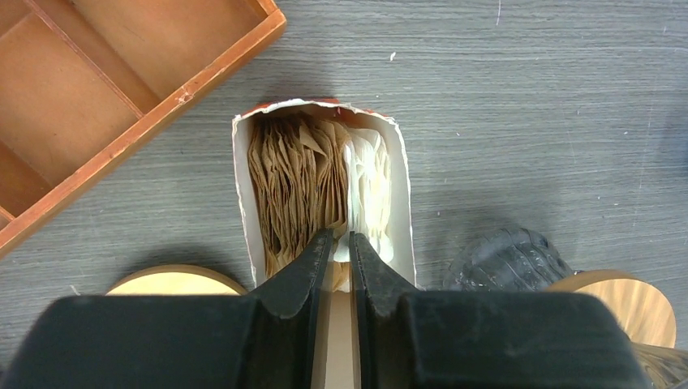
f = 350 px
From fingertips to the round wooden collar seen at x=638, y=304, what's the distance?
18.5 centimetres

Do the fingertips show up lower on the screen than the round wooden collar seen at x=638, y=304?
no

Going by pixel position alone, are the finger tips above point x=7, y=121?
no

